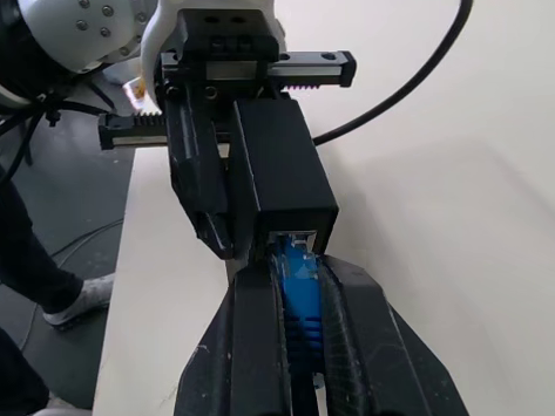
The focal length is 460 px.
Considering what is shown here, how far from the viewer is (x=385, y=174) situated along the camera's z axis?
29.5 cm

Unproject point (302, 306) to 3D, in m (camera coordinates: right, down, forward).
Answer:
(0.005, 0.018, 0.086)

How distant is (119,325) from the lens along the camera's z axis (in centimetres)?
25.7

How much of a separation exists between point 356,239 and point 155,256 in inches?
4.94

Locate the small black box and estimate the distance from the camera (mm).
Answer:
[283, 174], 116 mm

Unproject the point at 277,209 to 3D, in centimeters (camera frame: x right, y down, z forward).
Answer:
(0.0, 0.0, 10.7)

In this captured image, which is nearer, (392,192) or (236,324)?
(236,324)

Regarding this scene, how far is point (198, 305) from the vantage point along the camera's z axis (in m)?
0.254

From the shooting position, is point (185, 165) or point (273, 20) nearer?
point (185, 165)

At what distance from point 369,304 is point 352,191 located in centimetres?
22.0

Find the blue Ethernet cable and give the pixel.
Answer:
(297, 290)

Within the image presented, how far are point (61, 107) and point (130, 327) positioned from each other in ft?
0.447

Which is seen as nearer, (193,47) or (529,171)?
(193,47)

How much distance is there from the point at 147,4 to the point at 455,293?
0.207 m

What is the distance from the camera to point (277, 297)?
77 millimetres

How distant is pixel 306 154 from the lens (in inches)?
4.84

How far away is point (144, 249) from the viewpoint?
29.7cm

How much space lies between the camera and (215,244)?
5.23 inches

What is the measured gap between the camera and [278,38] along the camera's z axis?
19.6 cm
